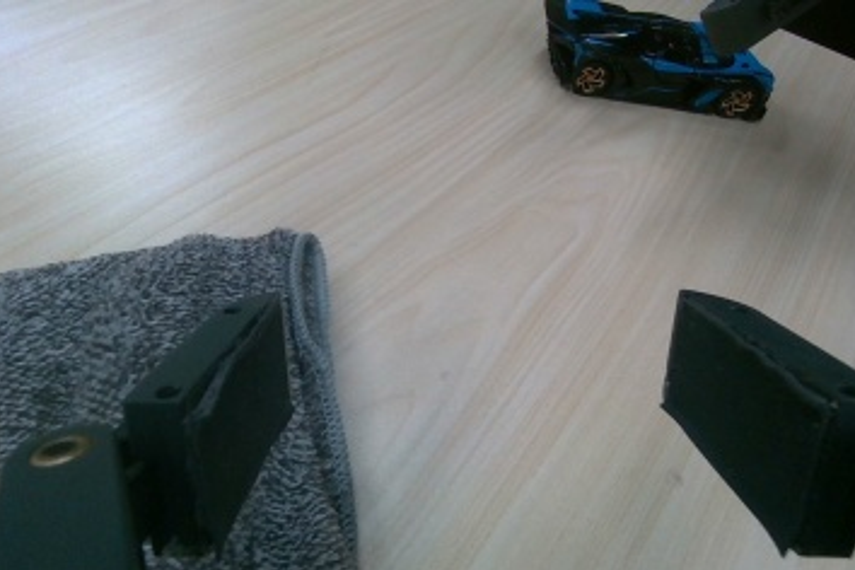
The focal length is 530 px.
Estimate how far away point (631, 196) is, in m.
0.265
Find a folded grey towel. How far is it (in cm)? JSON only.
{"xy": [155, 315], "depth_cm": 14.9}
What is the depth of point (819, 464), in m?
0.064
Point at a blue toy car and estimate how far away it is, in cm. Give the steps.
Position in the image: (658, 61)
Edge pixels: (550, 42), (772, 76)
Span in pixels = √((772 - 550)² + (76 - 42)²) = 225 px
True span ≈ 13.1 cm
Distance = focal length × true span / span in pixels = 530 × 13.1 / 225 = 30.9 cm
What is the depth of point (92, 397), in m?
0.134
